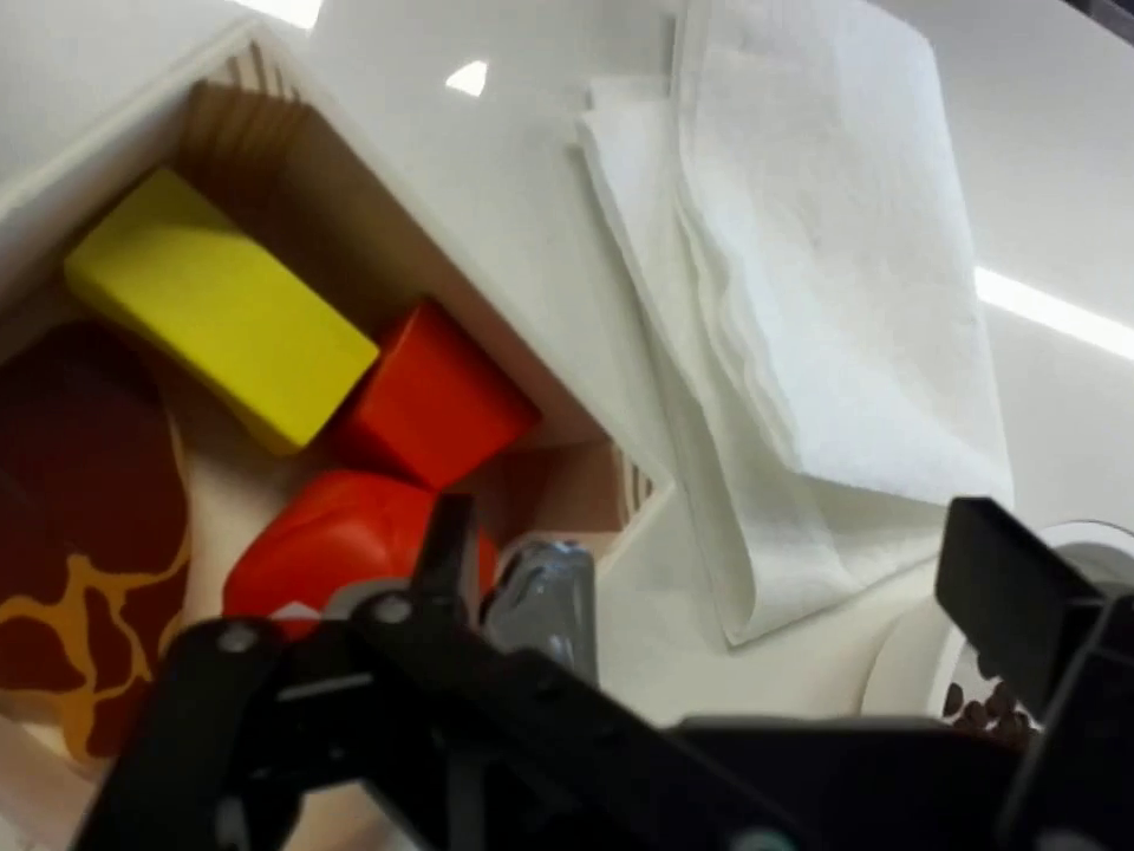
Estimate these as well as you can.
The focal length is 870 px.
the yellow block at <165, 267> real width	3.0 cm.
